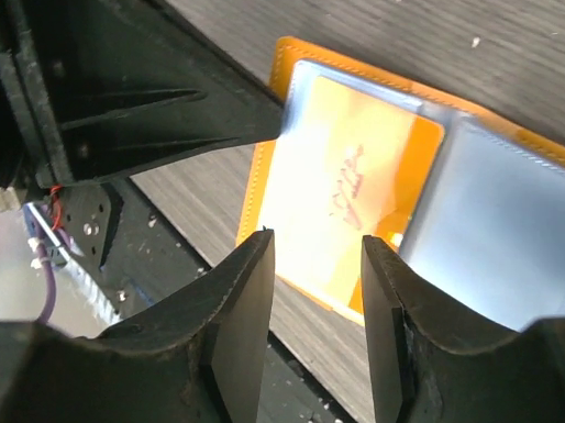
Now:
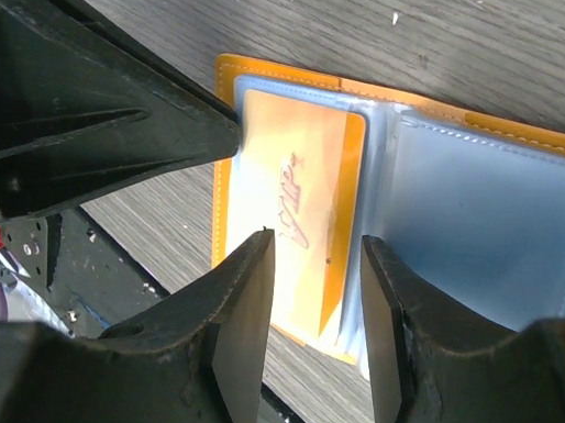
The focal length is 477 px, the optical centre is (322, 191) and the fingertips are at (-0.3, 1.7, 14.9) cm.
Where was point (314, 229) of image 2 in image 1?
[370, 213]
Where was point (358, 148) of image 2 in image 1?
[430, 152]
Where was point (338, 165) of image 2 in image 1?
[398, 159]
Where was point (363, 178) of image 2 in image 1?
[431, 179]
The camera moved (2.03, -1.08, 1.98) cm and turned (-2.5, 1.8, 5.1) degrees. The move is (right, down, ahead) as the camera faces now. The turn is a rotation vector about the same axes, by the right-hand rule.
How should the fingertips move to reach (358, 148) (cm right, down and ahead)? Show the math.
Same point in image 1: (430, 152)
Lens distortion: small
Corrected for the turn = (430, 152) rotated by (2.5, -1.8, -5.1) degrees = (410, 123)
Disparity in x = 410 - 358 = 52 px
Pixels from centre = 410 - 322 = 88 px
Depth = (focal length * move right - pixels from centre * move ahead) / disparity = (477 * 2.03 - 88 * 1.98) / 52 = (968.31 - 174.24) / 52 = 794.07 / 52 = 15.3 cm
Right of the camera = (x - centre x) * depth / focal length = (358 - 322) * 15.3 / 477 = 1.2 cm
Down from the camera = (y - centre y) * depth / focal length = (148 - 191) * 15.3 / 477 = -1.4 cm
From the fingertips = (right, down, depth) - fingertips = (1.2, -1.4, 15.3) - (-0.3, 1.7, 14.9) = (1.5, -3.1, 0.4) cm
Between the fingers? no
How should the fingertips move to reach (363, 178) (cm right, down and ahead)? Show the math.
Same point in image 1: (431, 179)
Lens distortion: small
Corrected for the turn = (431, 179) rotated by (2.5, -1.8, -5.1) degrees = (413, 149)
Disparity in x = 413 - 363 = 50 px
Pixels from centre = 413 - 322 = 91 px
Depth = (focal length * move right - pixels from centre * move ahead) / disparity = (477 * 2.03 - 91 * 1.98) / 50 = (968.31 - 180.18) / 50 = 788.13 / 50 = 15.8 cm
Right of the camera = (x - centre x) * depth / focal length = (363 - 322) * 15.8 / 477 = 1.4 cm
Down from the camera = (y - centre y) * depth / focal length = (178 - 191) * 15.8 / 477 = -0.4 cm
From the fingertips = (right, down, depth) - fingertips = (1.4, -0.4, 15.8) - (-0.3, 1.7, 14.9) = (1.7, -2.1, 0.9) cm
Between the fingers? no
